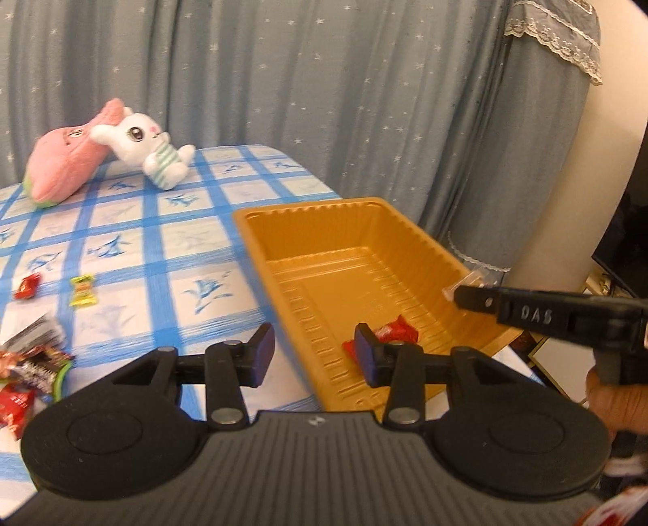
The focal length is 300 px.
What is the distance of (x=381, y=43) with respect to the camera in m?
0.80

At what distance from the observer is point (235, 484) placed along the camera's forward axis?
40 millimetres

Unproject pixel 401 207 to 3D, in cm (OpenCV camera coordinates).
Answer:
(34.5, -19.7, 118.1)

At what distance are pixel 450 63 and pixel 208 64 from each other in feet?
2.71

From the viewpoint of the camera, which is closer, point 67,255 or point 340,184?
point 67,255

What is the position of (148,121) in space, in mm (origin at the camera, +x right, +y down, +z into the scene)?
(-286, -230, 424)

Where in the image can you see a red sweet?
(27,285)

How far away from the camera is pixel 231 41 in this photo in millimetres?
593

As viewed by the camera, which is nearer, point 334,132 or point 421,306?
point 421,306

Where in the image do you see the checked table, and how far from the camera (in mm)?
(134,251), 342 mm

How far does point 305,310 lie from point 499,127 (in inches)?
43.28

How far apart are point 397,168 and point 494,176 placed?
39.5 cm

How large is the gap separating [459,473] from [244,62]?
85.0cm

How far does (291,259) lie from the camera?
1.258 feet

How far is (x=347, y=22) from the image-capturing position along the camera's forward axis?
65.5 centimetres

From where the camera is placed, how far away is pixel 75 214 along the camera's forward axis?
383mm

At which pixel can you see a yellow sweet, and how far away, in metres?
(84, 289), 0.266 metres

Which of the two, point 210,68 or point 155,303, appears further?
point 210,68

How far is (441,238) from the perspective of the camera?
1.43 metres

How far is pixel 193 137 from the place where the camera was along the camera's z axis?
0.68 m
